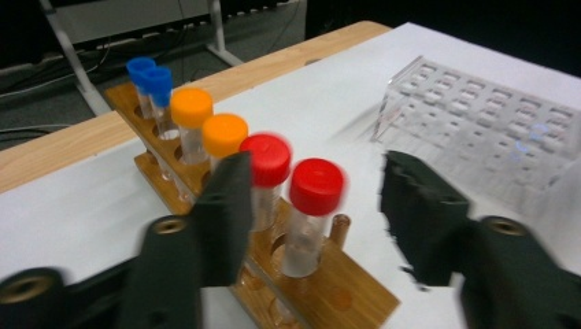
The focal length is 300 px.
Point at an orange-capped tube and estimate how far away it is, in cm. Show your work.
Pixel: (225, 128)
Edges: (206, 148), (243, 119)
Size in pixels = sqrt((243 - 206)**2 + (148 - 119)**2) = 47 px
Actual size ~ 2.2 cm
Depth = focal length * actual size / size in pixels = 300 * 2.2 / 47 = 14.0 cm
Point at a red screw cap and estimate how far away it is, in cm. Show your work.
Pixel: (317, 180)
Edges: (311, 213), (322, 160)
Size in pixels = sqrt((322 - 311)**2 + (213 - 160)**2) = 54 px
Actual size ~ 2.0 cm
Depth = focal length * actual size / size in pixels = 300 * 2.0 / 54 = 11.1 cm
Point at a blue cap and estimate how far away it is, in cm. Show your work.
Pixel: (158, 85)
Edges: (156, 67), (156, 104)
Size in pixels = 104 - 67 = 37 px
Actual size ~ 2.2 cm
Depth = focal length * actual size / size in pixels = 300 * 2.2 / 37 = 17.8 cm
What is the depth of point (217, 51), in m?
1.798
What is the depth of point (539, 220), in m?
0.261
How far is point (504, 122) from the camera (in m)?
0.247
